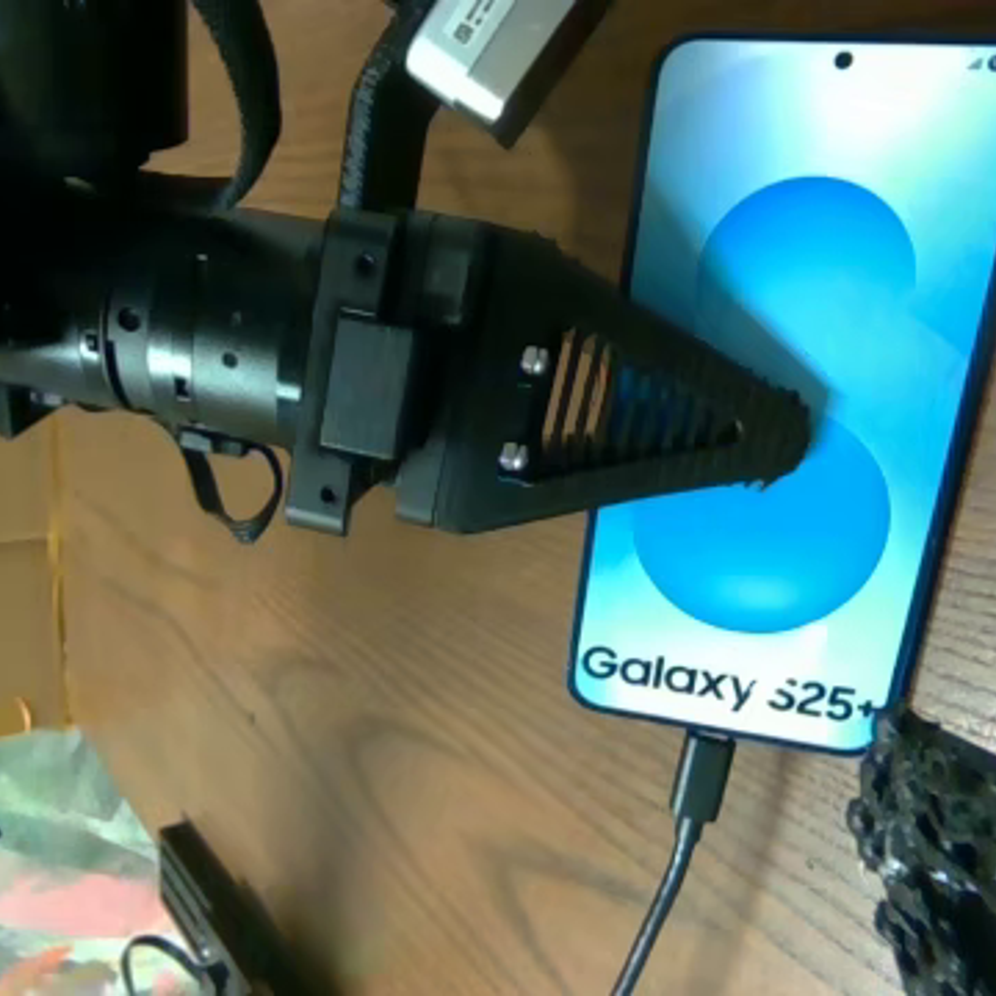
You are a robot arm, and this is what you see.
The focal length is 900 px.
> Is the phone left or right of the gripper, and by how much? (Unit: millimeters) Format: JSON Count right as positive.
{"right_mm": 99}
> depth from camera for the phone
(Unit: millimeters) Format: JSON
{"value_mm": 190}
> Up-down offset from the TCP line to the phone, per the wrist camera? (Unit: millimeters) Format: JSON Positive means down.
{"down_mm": -58}
